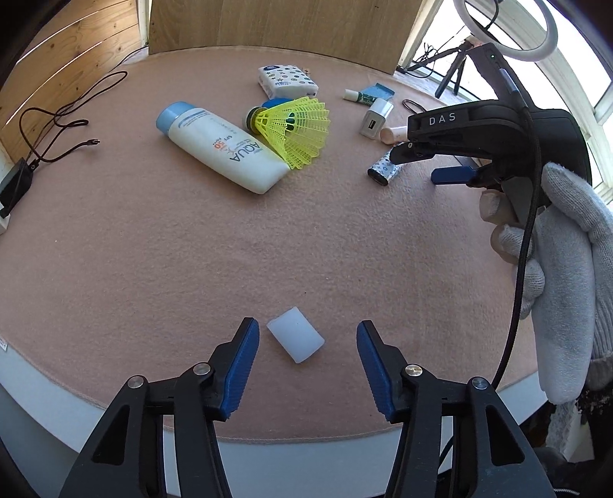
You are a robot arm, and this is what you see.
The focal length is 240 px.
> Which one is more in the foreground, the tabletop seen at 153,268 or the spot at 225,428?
The spot at 225,428 is closest.
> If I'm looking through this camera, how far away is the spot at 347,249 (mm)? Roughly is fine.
Estimated at 173 mm.
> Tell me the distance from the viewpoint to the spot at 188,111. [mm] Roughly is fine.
163 mm.
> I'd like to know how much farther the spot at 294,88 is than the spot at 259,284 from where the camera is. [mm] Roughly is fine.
Roughly 64 mm farther from the camera.
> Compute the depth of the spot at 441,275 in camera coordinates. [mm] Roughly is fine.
It's about 184 mm away.
